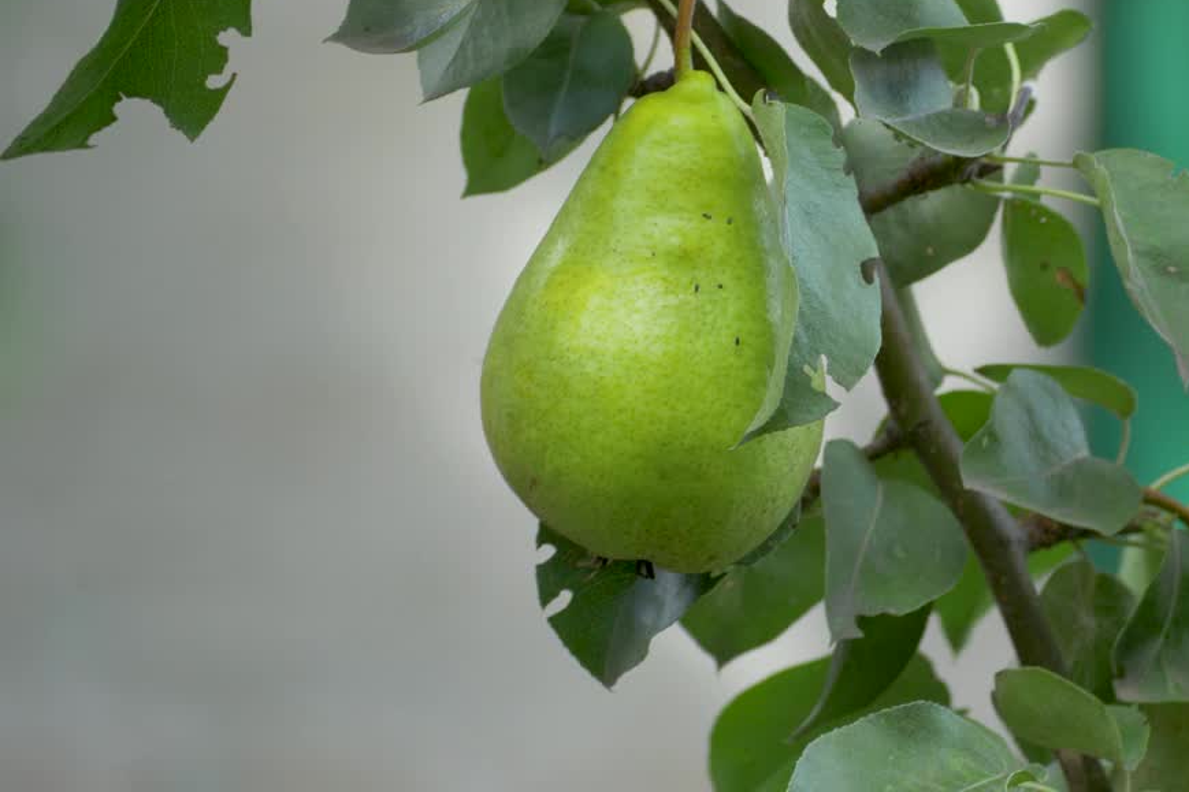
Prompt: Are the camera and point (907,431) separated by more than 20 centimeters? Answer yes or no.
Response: yes

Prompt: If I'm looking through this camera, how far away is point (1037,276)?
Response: 61.6 centimeters

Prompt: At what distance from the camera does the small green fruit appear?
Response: 44.2 centimeters

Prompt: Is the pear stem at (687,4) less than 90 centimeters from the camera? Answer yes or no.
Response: yes

